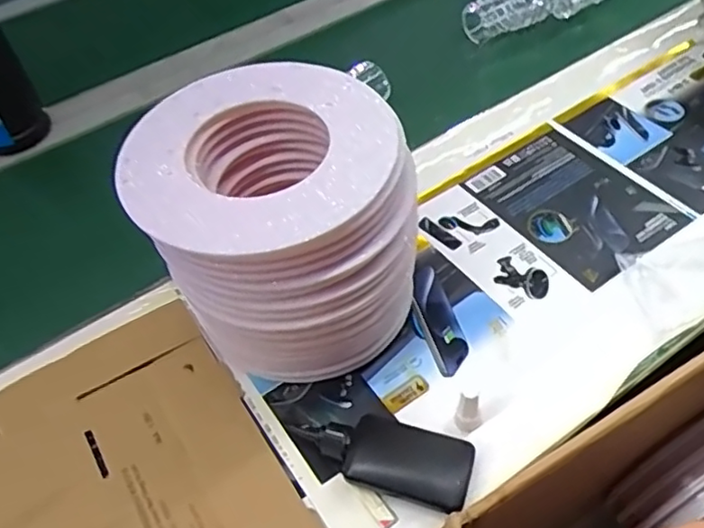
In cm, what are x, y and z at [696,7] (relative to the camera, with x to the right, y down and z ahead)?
(43.7, -32.6, 80.0)

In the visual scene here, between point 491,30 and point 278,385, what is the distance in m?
0.58

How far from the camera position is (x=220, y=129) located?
0.47 meters

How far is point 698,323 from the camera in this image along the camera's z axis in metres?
0.54

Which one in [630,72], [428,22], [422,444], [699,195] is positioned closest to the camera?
[422,444]

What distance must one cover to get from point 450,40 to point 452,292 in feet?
2.05

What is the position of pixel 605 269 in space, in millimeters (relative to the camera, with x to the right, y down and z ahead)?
(235, 5, 585)

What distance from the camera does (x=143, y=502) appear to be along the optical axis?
1.496 ft

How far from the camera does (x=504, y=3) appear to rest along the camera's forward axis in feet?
2.71

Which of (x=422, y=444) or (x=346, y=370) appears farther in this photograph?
(x=346, y=370)

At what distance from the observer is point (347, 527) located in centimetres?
45.9

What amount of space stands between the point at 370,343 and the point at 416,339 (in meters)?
0.05

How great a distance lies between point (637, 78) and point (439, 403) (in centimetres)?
50.7

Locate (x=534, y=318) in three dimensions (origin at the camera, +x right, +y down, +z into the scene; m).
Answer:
(0.161, 0.048, 0.553)

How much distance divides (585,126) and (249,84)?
1.342 feet

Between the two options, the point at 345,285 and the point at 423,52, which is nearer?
the point at 345,285

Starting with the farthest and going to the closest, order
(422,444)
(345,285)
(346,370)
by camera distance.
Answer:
1. (346,370)
2. (422,444)
3. (345,285)

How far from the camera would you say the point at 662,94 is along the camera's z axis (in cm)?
74.4

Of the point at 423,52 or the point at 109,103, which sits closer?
the point at 109,103

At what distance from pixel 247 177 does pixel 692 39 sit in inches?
24.79

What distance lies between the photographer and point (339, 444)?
1.570 feet

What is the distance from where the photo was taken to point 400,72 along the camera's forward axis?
3.492 ft

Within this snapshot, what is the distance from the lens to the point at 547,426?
49.1cm
